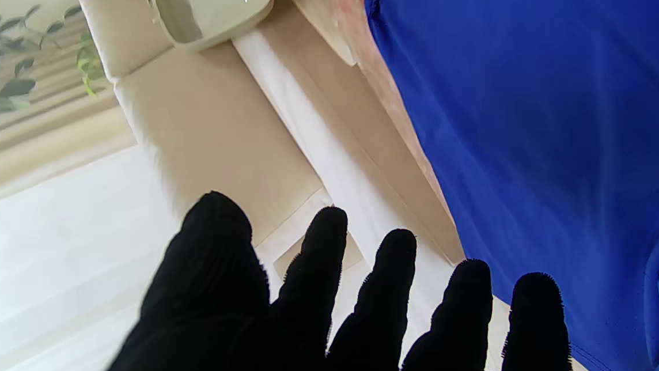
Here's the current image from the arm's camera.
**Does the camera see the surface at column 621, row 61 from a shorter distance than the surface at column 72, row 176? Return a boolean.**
True

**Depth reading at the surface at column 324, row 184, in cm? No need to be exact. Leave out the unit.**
47

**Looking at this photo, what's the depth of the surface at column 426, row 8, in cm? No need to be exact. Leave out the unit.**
26

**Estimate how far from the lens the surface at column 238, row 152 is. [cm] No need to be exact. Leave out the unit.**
49

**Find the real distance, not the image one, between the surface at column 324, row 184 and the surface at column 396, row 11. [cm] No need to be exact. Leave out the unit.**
25

